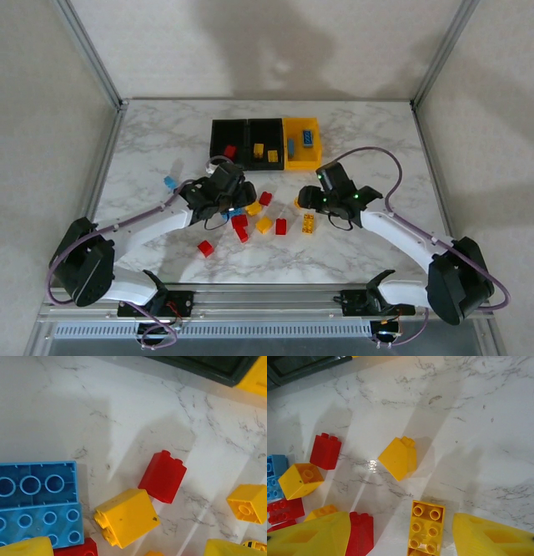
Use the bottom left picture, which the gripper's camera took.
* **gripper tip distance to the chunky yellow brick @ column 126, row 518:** 3 in
